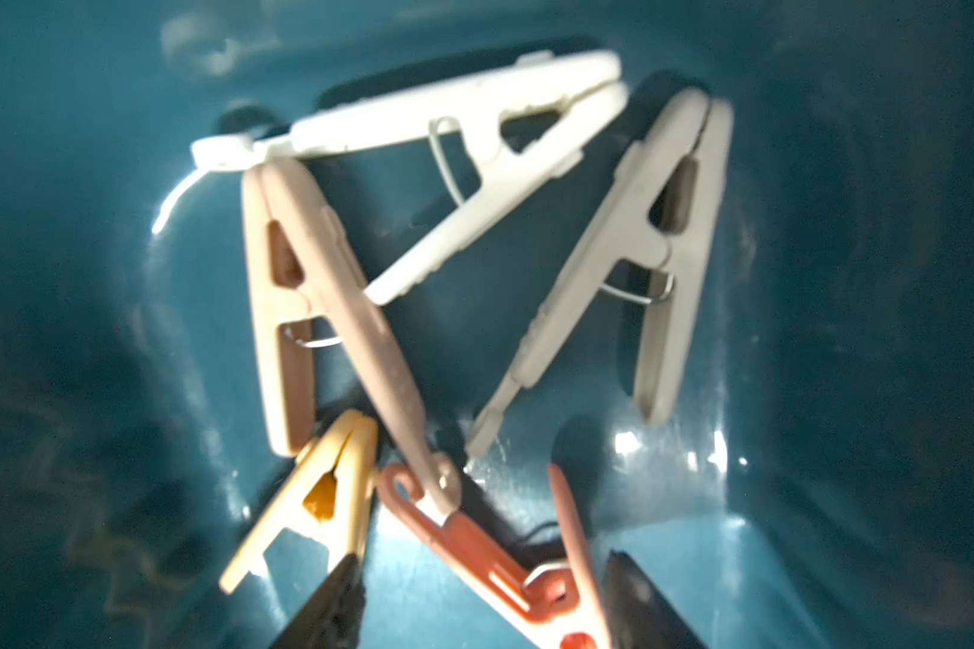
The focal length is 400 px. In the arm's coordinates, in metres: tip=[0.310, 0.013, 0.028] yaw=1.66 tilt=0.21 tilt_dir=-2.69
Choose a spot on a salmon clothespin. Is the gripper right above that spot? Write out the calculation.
Salmon clothespin: at (468, 542)
Spot straight below the gripper: (477, 569)
Offset right in the image ≈ -0.003 m
Offset up in the image ≈ 0.005 m
Image right, in the arm's axes = (cos(yaw), sin(yaw)) = (cos(1.66), sin(1.66)) = (-0.089, 0.996)
Image up, in the arm's axes = (-sin(yaw), cos(yaw)) = (-0.996, -0.089)
Move = offset right · image right + offset up · image up = -0.003 · (-0.089, 0.996) + 0.005 · (-0.996, -0.089) = (-0.005, -0.003) m
Goal = tip + move = (0.310, 0.013) + (-0.005, -0.003) = (0.305, 0.010) m
Length of the move = √((-0.005)² + (-0.003)²) = 0.006 m
Lined up (within 0.02 m)? 0.006 < 0.02, so yes
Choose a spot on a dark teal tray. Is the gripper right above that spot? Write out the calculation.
Dark teal tray: at (68, 309)
Spot straight below the gripper: (477, 569)
Offset right in the image ≈ -0.084 m
Offset up in the image ≈ 0.060 m
Image right, in the arm's axes = (cos(yaw), sin(yaw)) = (cos(1.66), sin(1.66)) = (-0.089, 0.996)
Image up, in the arm's axes = (-sin(yaw), cos(yaw)) = (-0.996, -0.089)
Move = offset right · image right + offset up · image up = -0.084 · (-0.089, 0.996) + 0.060 · (-0.996, -0.089) = (-0.052, -0.089) m
Goal = tip + move = (0.310, 0.013) + (-0.052, -0.089) = (0.258, -0.076) m
Length of the move = √((-0.052)² + (-0.089)²) = 0.103 m
Lined up (within 0.02 m)? 0.103 ≥ 0.02, so no
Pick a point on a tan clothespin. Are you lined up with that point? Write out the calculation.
Tan clothespin: at (316, 278)
Spot straight below the gripper: (477, 569)
Offset right in the image ≈ -0.031 m
Offset up in the image ≈ 0.066 m
Image right, in the arm's axes = (cos(yaw), sin(yaw)) = (cos(1.66), sin(1.66)) = (-0.089, 0.996)
Image up, in the arm's axes = (-sin(yaw), cos(yaw)) = (-0.996, -0.089)
Move = offset right · image right + offset up · image up = -0.031 · (-0.089, 0.996) + 0.066 · (-0.996, -0.089) = (-0.063, -0.037) m
Goal = tip + move = (0.310, 0.013) + (-0.063, -0.037) = (0.247, -0.024) m
Length of the move = √((-0.063)² + (-0.037)²) = 0.073 m
Lined up (within 0.02 m)? 0.073 ≥ 0.02, so no
